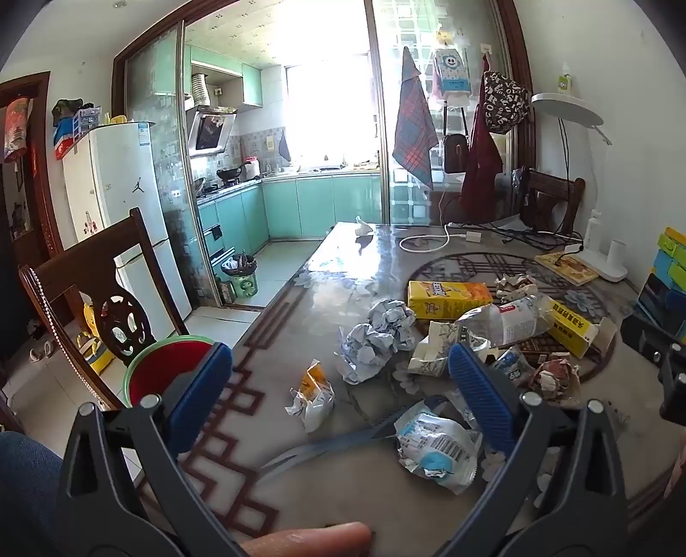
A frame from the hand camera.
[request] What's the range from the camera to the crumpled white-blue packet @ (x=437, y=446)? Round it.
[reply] Measured from the camera, the crumpled white-blue packet @ (x=437, y=446) is 7 inches away.
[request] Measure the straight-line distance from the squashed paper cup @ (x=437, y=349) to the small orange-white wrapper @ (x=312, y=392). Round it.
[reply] Measured in 3D, the distance from the squashed paper cup @ (x=437, y=349) to the small orange-white wrapper @ (x=312, y=392) is 6 inches.
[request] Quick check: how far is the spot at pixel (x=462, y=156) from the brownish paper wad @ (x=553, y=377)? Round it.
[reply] From the spot at pixel (x=462, y=156) to the brownish paper wad @ (x=553, y=377) it is 44 inches.
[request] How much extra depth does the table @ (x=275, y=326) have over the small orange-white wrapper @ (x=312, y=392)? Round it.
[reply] The depth offset of the table @ (x=275, y=326) relative to the small orange-white wrapper @ (x=312, y=392) is 6 inches.
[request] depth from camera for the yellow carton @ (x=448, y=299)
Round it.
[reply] The yellow carton @ (x=448, y=299) sits 14 inches from the camera.
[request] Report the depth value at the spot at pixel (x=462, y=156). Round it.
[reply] The image puts the spot at pixel (x=462, y=156) at a depth of 41 inches.
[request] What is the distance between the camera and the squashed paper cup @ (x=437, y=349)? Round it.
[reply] In this image, the depth of the squashed paper cup @ (x=437, y=349) is roughly 11 inches.
